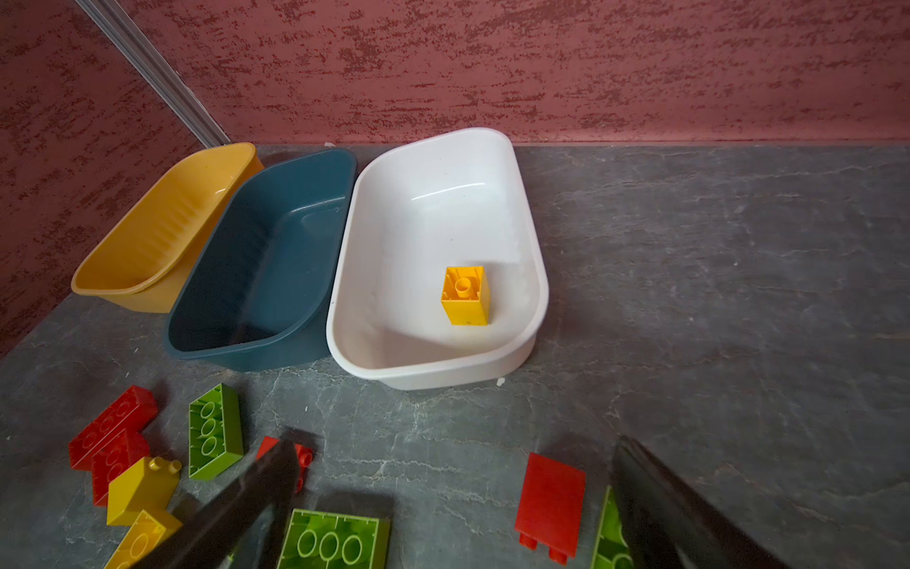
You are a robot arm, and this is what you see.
If this photo were rotated 90 degrees counterclockwise, would the green lego at [216, 443] be below or above the red lego at [548, 522]?
Answer:
Below
Suppose the red lego at [548, 522] gets towed away from the green lego at [216, 443]. Which side of the red lego at [548, 522] is at the back, left or right?
Answer:
Left
If a photographer sorted just the green lego at [216, 443] and the red lego at [548, 522] into near and far layers, would the green lego at [216, 443] go in the background or the foreground?
Answer:
The background
Suppose both were swapped for identical balls at the same spots. Which ball would appear larger, the red lego at [548, 522] or the green lego at [216, 443]?
Answer:
The red lego
